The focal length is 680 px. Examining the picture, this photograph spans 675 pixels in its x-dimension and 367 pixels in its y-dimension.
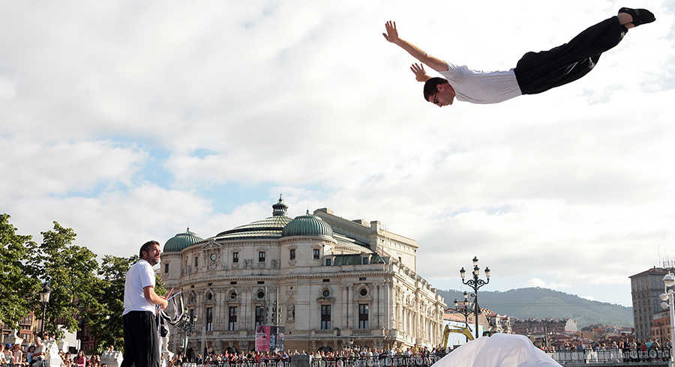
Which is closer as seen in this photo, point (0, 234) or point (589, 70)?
point (589, 70)

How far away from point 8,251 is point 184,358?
56.1ft

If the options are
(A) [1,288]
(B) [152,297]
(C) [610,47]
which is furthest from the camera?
(A) [1,288]

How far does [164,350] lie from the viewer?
42.4 m

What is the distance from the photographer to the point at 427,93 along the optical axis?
250 inches

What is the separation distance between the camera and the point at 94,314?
2089 inches

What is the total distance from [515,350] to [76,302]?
162ft

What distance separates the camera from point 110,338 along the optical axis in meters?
52.7

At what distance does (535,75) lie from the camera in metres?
5.95

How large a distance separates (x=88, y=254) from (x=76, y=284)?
2663 millimetres

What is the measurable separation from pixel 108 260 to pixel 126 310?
51.1 meters

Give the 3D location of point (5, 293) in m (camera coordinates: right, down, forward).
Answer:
(-18.18, 6.06, 37.22)

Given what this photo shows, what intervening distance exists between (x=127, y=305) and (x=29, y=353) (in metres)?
21.9

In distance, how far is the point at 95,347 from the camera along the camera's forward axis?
188 ft

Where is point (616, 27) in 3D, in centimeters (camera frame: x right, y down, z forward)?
(233, -131, 569)

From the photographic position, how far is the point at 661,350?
37625 millimetres

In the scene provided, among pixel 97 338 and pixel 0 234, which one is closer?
pixel 0 234

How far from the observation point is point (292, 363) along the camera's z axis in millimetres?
45125

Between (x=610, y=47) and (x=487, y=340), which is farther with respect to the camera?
(x=610, y=47)

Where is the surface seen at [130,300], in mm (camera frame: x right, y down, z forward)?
(-2263, 1285, 7441)

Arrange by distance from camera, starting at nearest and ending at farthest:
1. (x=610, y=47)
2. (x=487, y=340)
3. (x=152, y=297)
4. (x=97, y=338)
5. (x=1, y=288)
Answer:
(x=487, y=340) < (x=610, y=47) < (x=152, y=297) < (x=1, y=288) < (x=97, y=338)

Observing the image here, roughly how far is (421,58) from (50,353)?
2212cm

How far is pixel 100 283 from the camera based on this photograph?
167 feet
